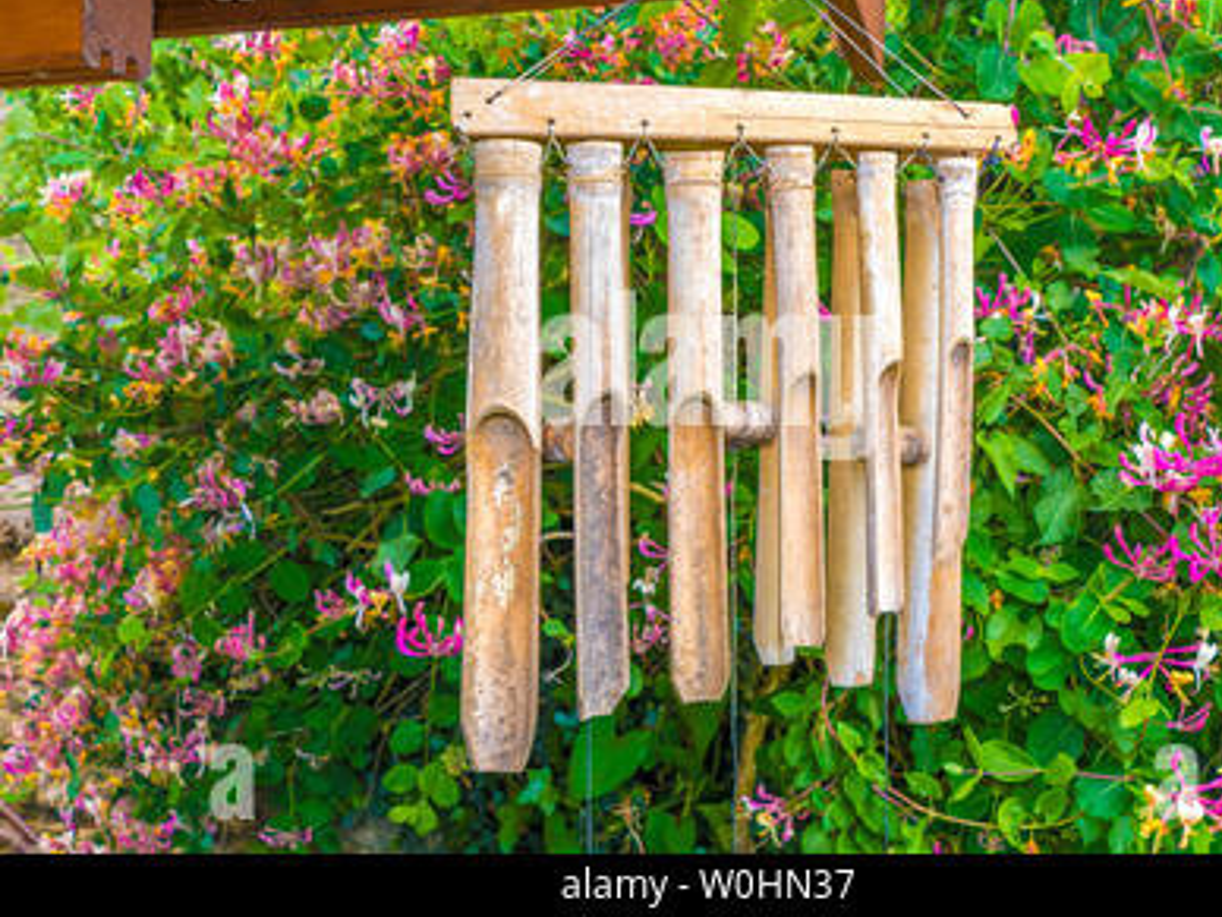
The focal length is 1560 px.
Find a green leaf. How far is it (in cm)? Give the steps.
Location: (606, 757)
Edge pixels: (568, 786), (650, 732)
Size in pixels = √((650 − 568)² + (786 − 732)²) = 98 px
Physical size ≈ 6.6 cm
Depth = focal length × physical size / size in pixels = 1560 × 6.6 / 98 = 105.1 cm
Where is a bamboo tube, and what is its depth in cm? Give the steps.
Location: (502, 461)
Edge pixels: (502, 770), (508, 140)
Size in pixels = √((508 − 502)² + (770 − 140)²) = 630 px
Physical size ≈ 27.6 cm
Depth = focal length × physical size / size in pixels = 1560 × 27.6 / 630 = 68.3 cm
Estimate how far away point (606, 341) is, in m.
0.689
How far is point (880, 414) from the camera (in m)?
0.724
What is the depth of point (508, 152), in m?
0.685
